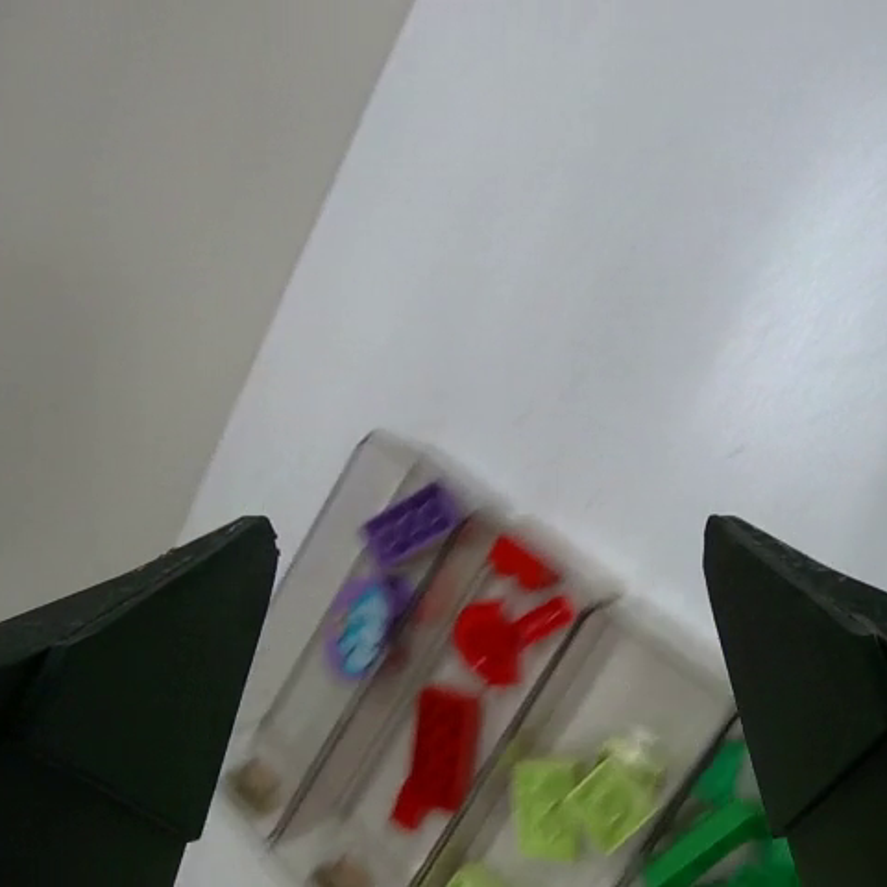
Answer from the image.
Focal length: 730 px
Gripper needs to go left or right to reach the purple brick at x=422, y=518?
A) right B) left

B

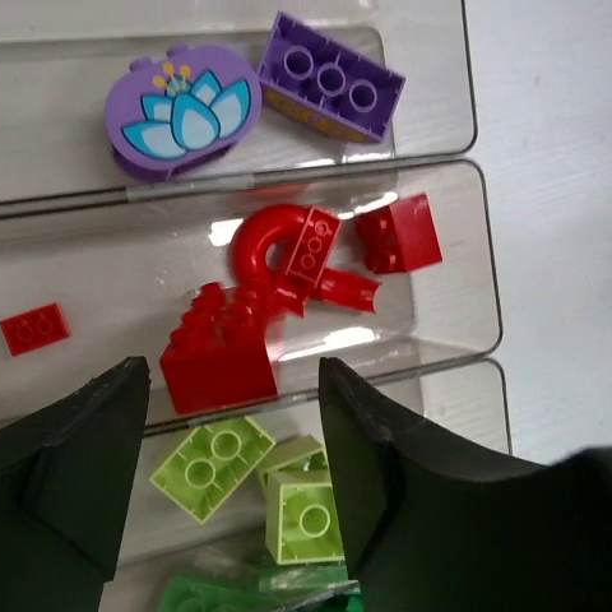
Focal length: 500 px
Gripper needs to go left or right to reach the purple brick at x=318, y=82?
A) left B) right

B

